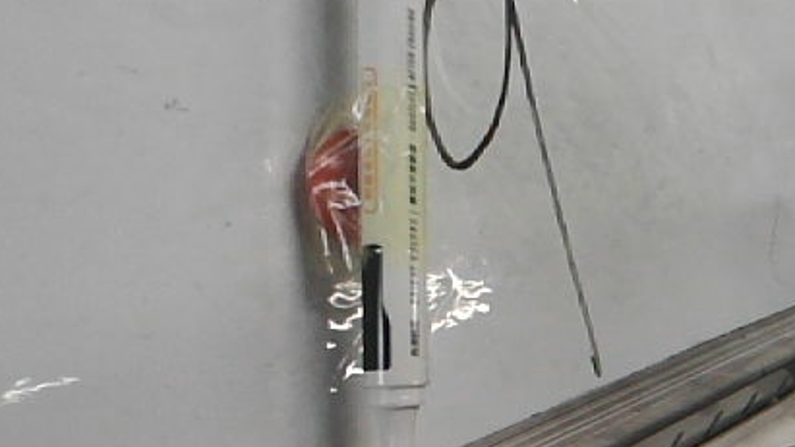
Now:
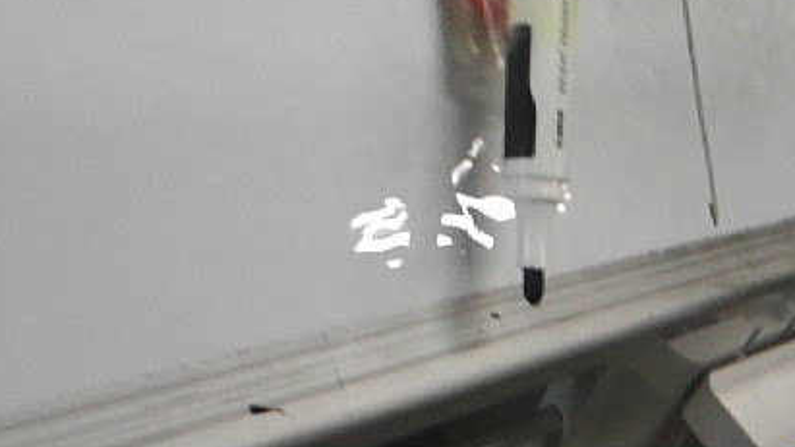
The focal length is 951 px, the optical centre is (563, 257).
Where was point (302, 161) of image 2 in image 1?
[159, 403]
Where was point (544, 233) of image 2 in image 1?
[407, 436]
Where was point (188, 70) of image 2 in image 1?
[35, 339]
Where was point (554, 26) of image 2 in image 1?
[403, 244]
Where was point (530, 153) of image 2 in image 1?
[387, 366]
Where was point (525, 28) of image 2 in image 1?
[375, 248]
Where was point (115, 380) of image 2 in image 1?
out of view
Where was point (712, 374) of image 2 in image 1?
out of view
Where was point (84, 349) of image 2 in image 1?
out of view
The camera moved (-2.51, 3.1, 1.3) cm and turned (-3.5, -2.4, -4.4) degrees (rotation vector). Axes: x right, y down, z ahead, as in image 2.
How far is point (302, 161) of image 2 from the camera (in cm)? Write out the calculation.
Same point in image 1: (159, 403)
Lens distortion: small
Corrected for the turn = (159, 403) rotated by (3.5, 2.4, 4.4) degrees = (200, 313)
Disparity in y = 313 − 161 = 152 px
Pixels from centre = 313 − 257 = 56 px
Depth = (focal length × move down − pixels from centre × move ahead) ÷ disparity = (951 × 3.1 − 56 × 1.3) ÷ 152 = (2948.1 − 72.8) ÷ 152 = 2875.3 ÷ 152 = 18.9 cm
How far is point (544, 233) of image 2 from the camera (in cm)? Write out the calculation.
Same point in image 1: (407, 436)
Lens distortion: small
Corrected for the turn = (407, 436) rotated by (3.5, 2.4, 4.4) degrees = (438, 365)
Disparity in y = 365 − 233 = 132 px
Pixels from centre = 365 − 257 = 108 px
Depth = (focal length × move down − pixels from centre × move ahead) ÷ disparity = (951 × 3.1 − 108 × 1.3) ÷ 132 = (2948.1 − 140.4) ÷ 132 = 2807.7 ÷ 132 = 21.3 cm
